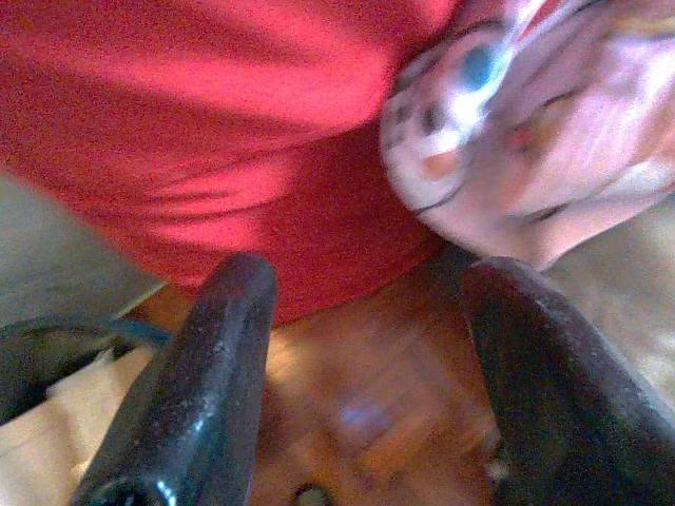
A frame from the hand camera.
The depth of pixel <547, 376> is 6.7 cm.
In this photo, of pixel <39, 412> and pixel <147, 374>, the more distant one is pixel <39, 412>.
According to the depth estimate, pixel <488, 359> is 9.1 cm from the camera.
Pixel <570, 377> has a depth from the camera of 6.3 cm.
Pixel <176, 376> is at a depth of 6.0 cm.
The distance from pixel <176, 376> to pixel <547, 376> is 5.7 cm.
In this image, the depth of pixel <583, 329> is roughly 6.8 cm.
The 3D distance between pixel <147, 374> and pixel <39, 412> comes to 51.1 cm.
